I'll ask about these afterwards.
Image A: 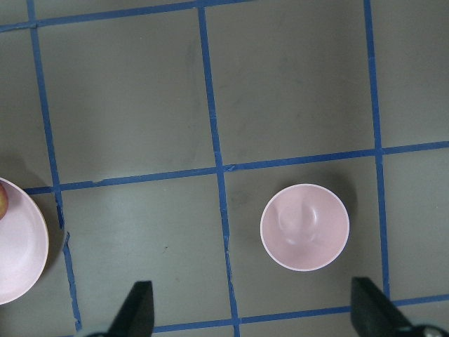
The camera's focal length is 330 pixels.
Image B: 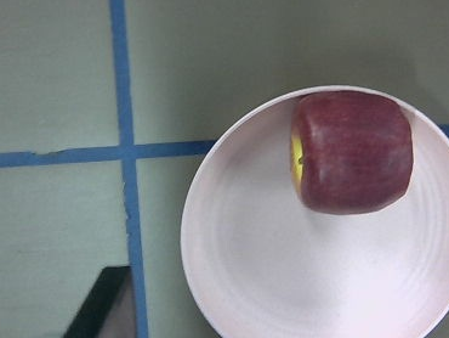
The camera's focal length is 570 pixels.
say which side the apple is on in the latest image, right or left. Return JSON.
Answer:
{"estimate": "right"}
